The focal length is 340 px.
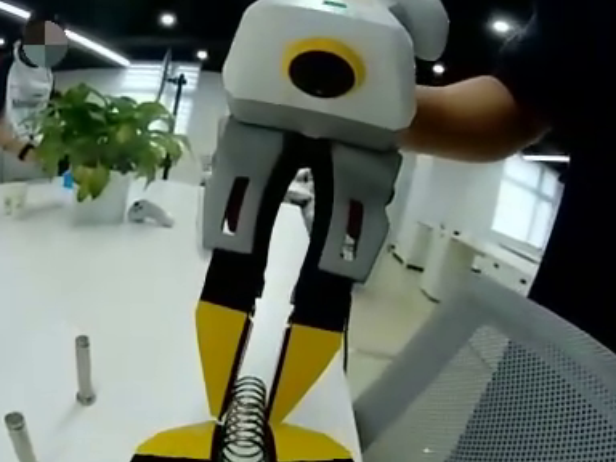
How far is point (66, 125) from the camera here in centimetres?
59.1

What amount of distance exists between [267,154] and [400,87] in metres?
0.064

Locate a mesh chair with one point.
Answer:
[544, 461]

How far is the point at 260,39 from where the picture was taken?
99 millimetres

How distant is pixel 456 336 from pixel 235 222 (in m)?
0.226

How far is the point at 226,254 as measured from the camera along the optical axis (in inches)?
5.22

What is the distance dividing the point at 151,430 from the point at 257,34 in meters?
0.247

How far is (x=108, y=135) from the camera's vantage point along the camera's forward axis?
2.059 feet

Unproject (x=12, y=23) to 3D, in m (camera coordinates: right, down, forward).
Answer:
(-3.917, -3.217, 2.722)

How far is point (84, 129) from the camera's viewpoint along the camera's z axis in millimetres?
604

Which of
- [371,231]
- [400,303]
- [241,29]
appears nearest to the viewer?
[241,29]

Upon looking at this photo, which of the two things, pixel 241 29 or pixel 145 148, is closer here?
pixel 241 29

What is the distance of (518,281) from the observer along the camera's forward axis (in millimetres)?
2342

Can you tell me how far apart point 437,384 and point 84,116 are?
2.602 feet

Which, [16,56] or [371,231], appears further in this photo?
[16,56]

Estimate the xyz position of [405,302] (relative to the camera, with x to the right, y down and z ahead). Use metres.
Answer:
(0.998, 0.694, 3.290)

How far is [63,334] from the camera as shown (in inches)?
10.32

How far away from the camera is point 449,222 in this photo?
4.505m
